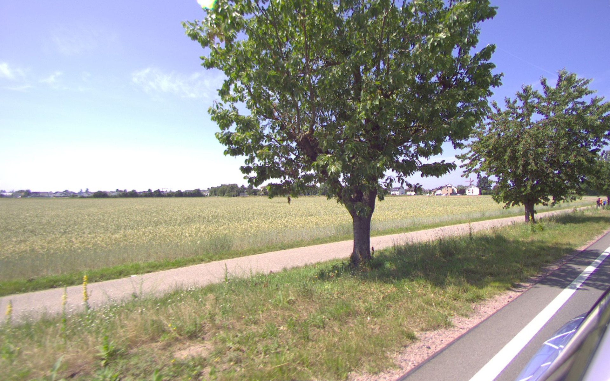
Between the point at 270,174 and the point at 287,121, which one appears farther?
the point at 287,121

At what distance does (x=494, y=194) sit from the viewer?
19.5 metres

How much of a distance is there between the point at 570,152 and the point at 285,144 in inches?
643

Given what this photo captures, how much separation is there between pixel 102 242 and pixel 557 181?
20721 millimetres

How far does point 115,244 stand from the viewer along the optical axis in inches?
439

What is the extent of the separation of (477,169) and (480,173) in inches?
16.7

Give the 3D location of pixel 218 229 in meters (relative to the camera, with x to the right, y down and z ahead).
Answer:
(-3.85, 1.89, 14.69)

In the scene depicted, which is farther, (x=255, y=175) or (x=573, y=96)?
(x=573, y=96)

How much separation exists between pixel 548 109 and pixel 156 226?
71.3 ft

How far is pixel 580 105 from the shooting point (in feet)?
51.5

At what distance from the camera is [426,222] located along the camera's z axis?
75.3ft

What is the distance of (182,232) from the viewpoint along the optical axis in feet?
42.2

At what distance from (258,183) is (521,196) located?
55.1 feet

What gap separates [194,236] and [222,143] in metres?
6.48

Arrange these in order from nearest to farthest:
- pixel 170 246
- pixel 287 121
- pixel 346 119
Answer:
pixel 346 119 < pixel 287 121 < pixel 170 246

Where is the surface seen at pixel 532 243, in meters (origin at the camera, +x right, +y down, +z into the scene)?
(6.57, 1.54, 8.97)

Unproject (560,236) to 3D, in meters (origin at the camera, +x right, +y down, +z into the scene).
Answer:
(8.92, 1.62, 10.83)

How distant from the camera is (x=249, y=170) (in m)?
7.43

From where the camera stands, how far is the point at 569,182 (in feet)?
52.3

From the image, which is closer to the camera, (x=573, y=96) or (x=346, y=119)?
(x=346, y=119)

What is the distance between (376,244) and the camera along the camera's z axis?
14.3 m

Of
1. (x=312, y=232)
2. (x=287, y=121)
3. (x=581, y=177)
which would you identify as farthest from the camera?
(x=581, y=177)

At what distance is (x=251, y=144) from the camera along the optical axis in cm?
699
